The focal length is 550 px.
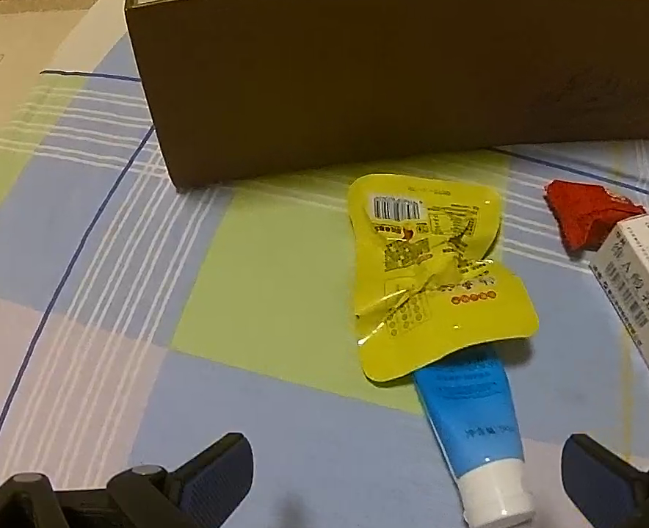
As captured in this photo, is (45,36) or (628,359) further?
(45,36)

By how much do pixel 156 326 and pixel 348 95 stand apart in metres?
0.145

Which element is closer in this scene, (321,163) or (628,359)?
(628,359)

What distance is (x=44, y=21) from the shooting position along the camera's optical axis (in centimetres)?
88.7

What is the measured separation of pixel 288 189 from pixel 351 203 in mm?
38

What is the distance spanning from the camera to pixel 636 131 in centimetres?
32.0

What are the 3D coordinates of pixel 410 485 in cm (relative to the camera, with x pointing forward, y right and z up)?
(21.4, 3.4, -9.3)

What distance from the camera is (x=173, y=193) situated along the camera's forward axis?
0.299 meters

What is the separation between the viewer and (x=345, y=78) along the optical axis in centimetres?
25.2

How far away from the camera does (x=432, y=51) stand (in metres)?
0.243

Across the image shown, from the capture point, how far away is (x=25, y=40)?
0.860 meters

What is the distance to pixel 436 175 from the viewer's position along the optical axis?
1.013 ft

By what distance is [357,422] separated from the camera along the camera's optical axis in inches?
9.04

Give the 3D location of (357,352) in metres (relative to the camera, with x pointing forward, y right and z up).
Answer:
(0.248, 0.015, -0.040)

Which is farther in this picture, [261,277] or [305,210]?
[305,210]

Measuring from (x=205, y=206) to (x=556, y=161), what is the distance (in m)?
0.212

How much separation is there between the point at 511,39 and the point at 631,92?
4.13 inches
